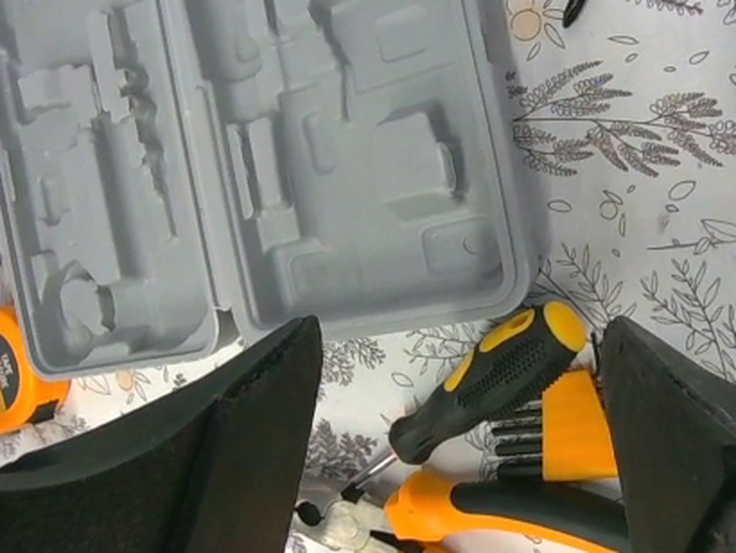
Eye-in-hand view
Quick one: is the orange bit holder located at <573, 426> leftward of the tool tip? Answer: No.
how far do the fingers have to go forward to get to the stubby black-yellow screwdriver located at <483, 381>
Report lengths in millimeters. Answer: 29 mm.
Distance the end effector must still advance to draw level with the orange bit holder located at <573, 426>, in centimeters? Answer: 2.1 cm.
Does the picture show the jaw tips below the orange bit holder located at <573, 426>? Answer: No.
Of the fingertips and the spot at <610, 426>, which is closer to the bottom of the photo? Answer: The spot at <610, 426>.
